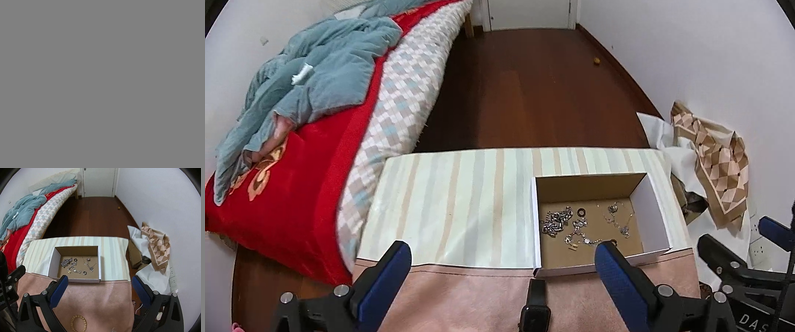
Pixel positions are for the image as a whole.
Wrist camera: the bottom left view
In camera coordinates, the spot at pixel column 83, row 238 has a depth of 38.1 cm.
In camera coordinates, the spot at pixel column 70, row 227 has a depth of 105.0 cm.
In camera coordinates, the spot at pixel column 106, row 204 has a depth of 149.3 cm.
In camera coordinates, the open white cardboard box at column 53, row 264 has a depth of 25.7 cm.
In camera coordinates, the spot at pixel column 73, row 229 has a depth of 103.8 cm.
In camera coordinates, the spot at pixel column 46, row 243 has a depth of 35.9 cm.
